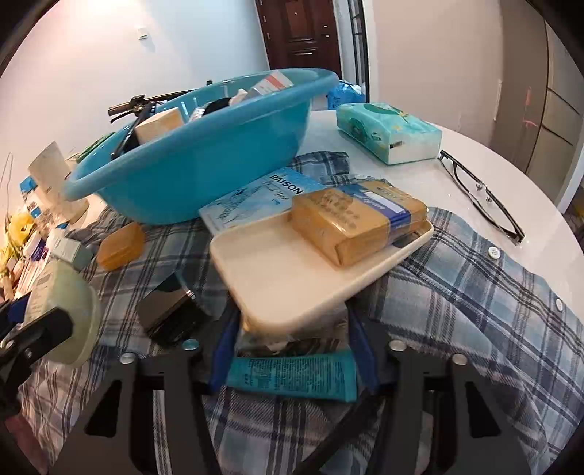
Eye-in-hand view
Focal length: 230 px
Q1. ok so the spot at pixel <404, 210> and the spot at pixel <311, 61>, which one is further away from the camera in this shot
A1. the spot at pixel <311, 61>

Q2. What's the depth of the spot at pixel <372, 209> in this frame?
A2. 12.2 centimeters

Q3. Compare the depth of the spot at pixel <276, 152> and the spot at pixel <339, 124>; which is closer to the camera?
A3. the spot at pixel <276, 152>

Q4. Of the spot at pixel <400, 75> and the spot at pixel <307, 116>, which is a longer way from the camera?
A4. the spot at pixel <400, 75>

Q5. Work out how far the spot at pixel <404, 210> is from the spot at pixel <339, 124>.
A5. 22.7 centimeters

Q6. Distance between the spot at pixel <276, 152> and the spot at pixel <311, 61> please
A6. 399.8 centimeters

